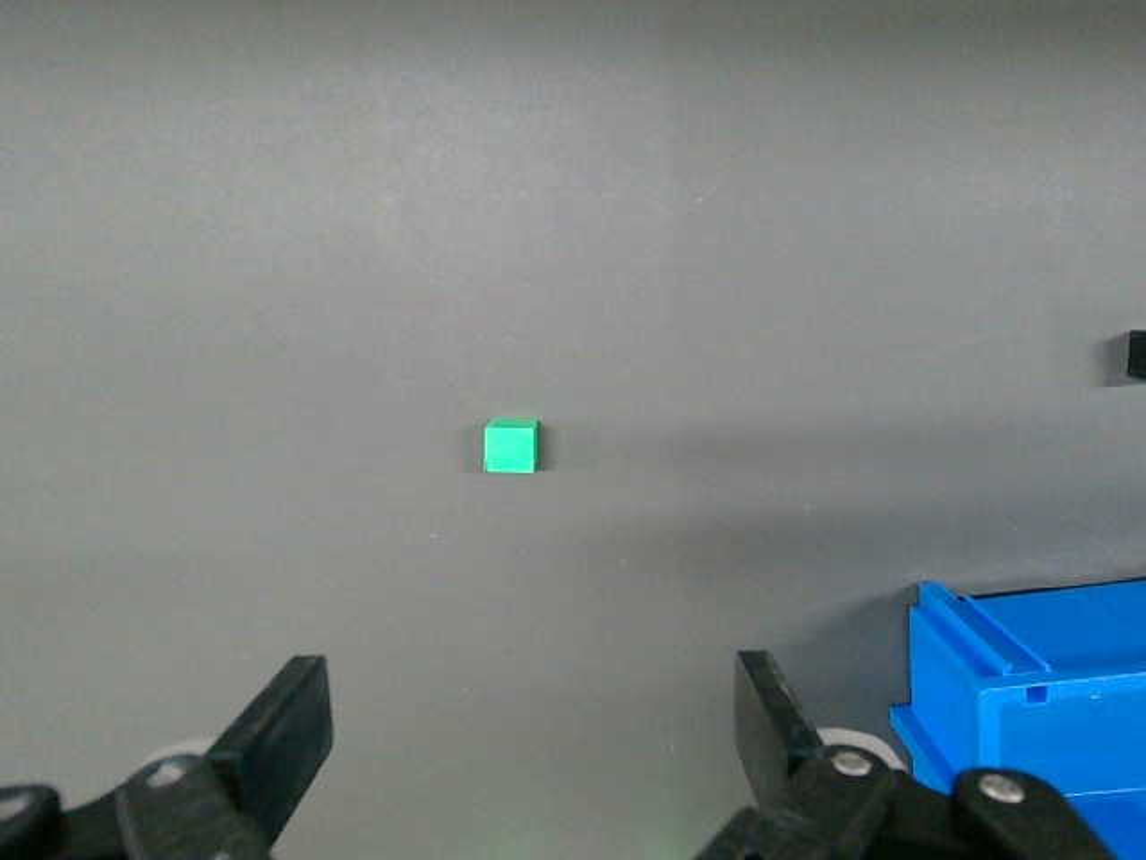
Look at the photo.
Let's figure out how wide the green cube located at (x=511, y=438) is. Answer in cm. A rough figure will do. My estimate is 4 cm.
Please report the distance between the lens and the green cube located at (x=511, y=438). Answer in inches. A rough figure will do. It's 21 in away.
